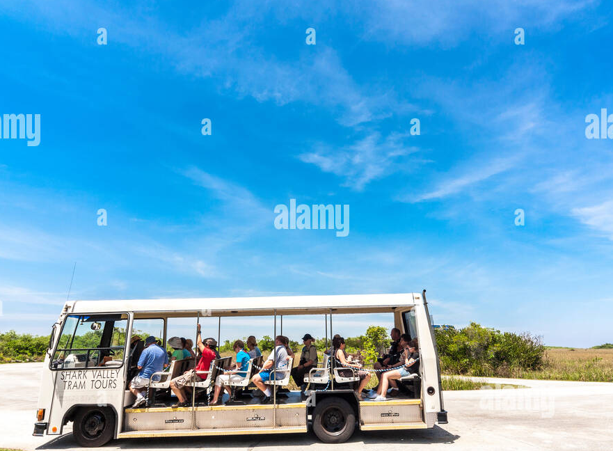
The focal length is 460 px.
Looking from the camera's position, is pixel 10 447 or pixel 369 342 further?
pixel 369 342

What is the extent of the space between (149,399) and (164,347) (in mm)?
1828

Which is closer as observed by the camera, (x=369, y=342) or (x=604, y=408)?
(x=604, y=408)

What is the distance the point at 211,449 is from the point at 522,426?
694cm

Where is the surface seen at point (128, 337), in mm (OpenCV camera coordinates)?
(-3393, 2151, 8617)

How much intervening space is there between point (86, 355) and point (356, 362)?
5.19 meters

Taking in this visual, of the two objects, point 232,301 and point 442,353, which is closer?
point 232,301

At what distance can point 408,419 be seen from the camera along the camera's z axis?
27.1 feet

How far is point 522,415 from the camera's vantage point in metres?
11.8

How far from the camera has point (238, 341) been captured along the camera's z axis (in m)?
9.29

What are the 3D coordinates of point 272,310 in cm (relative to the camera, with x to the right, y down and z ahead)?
(-65, 164, 862)

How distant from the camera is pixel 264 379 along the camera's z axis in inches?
356

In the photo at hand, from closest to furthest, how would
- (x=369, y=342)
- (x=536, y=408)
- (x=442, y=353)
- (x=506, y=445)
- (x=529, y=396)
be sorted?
(x=506, y=445)
(x=536, y=408)
(x=529, y=396)
(x=369, y=342)
(x=442, y=353)

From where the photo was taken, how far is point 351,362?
8.95 metres

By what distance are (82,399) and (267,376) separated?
11.2 feet

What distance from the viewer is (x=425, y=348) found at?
8386 millimetres

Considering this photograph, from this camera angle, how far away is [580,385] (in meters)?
19.7

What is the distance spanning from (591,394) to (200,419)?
50.0 ft

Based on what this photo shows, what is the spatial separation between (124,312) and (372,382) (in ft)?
19.2

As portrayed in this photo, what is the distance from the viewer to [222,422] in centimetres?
819

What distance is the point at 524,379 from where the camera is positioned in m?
22.6

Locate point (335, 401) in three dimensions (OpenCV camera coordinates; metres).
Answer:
(0.53, 3.32, 8.36)

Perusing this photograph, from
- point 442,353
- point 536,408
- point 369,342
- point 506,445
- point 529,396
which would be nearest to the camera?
point 506,445
